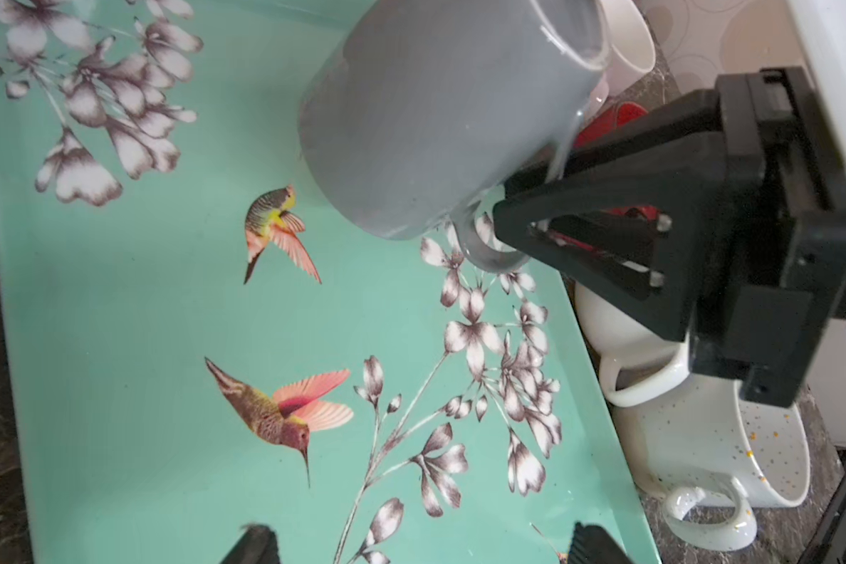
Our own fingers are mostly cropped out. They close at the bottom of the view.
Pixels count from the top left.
Need the left-right offset of the tray at pixel x=118, y=333 wrt the fingertips. Tell me briefly.
From here, 124 mm left.
I want to touch the gray mug at pixel x=435, y=82. How should I move, in my own frame? Answer in a sentence.
That's 3 mm right, 71 mm up and 104 mm forward.
How far in front of the tool tip does the tray at pixel x=118, y=333 sit along the gripper's pointing direction, ignoring sideways offset? Tell me briefly.
Around 102 mm to go.
